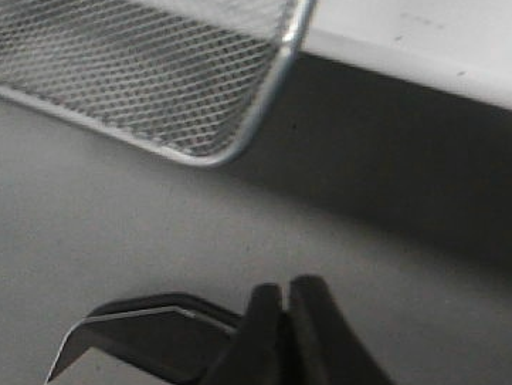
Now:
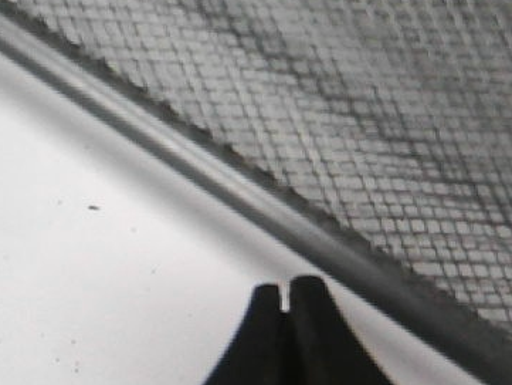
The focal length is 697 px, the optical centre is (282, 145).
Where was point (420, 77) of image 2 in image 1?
out of view
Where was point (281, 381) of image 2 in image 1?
on the gripper
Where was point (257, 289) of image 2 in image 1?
on the gripper
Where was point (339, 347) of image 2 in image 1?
on the gripper
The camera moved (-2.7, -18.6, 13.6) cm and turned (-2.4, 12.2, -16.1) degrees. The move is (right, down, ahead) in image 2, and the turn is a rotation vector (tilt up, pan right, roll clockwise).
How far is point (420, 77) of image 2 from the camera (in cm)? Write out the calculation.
In image 1: out of view, so can't triangulate
Estimated depth ≈ 21.0 cm
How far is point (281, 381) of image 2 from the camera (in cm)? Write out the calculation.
In image 1: it moves with the camera, so can't triangulate
Estimated depth ≈ 8.4 cm
